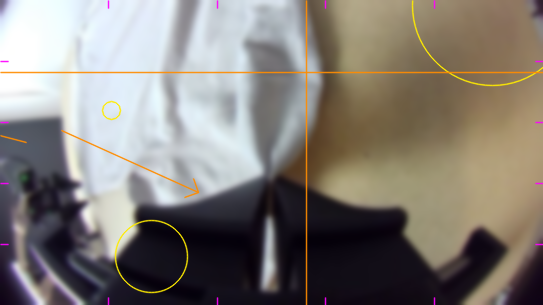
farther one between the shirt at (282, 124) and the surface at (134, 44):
The surface at (134, 44)
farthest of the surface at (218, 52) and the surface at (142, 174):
The surface at (142, 174)
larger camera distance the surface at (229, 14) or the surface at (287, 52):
The surface at (229, 14)
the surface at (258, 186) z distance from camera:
82 millimetres
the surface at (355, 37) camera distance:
100 millimetres
